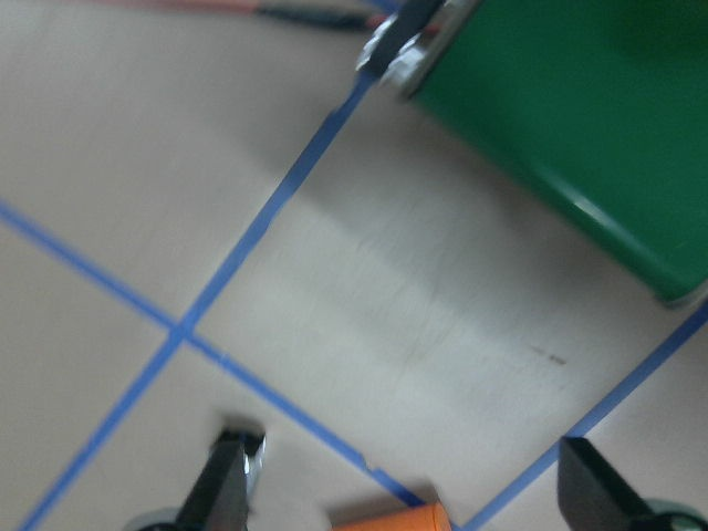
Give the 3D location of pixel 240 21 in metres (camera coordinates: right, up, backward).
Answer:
(-0.064, 0.135, -0.281)

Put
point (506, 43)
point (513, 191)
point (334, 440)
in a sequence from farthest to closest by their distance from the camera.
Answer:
point (334, 440)
point (513, 191)
point (506, 43)

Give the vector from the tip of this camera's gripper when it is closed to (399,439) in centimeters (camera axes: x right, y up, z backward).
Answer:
(1.5, -5.1, -16.3)

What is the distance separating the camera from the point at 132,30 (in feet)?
0.946

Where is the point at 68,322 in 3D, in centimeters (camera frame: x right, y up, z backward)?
(-18.9, -3.6, -33.5)

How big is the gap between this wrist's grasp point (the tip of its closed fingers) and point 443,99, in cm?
14.0

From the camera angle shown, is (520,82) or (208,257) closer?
(520,82)

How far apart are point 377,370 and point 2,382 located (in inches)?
10.23

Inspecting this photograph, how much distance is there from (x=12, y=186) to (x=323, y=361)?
222 millimetres

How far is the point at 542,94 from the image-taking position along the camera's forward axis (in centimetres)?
20.8

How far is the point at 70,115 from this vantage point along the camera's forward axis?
304 millimetres

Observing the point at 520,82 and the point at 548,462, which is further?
the point at 548,462

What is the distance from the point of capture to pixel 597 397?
30.7 cm

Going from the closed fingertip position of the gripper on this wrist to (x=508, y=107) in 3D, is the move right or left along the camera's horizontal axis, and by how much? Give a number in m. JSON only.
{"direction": "right", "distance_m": 0.049}

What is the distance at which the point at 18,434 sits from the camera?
0.360 meters

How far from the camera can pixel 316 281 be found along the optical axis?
0.304 metres

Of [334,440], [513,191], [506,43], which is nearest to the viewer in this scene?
[506,43]

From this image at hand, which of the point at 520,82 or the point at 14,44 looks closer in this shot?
the point at 520,82

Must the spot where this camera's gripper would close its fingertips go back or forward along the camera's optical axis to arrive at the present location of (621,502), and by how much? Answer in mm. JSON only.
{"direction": "back", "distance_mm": 49}

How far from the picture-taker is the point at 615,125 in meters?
0.207

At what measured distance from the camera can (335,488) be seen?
335 mm

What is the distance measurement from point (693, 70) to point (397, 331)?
0.191 m

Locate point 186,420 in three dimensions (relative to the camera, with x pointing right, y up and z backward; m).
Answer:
(-0.113, -0.102, -0.340)

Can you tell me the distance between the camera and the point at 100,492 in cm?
36.3

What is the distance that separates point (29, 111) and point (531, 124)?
286 millimetres

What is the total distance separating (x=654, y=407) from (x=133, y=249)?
32.9cm

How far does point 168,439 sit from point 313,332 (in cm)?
13.1
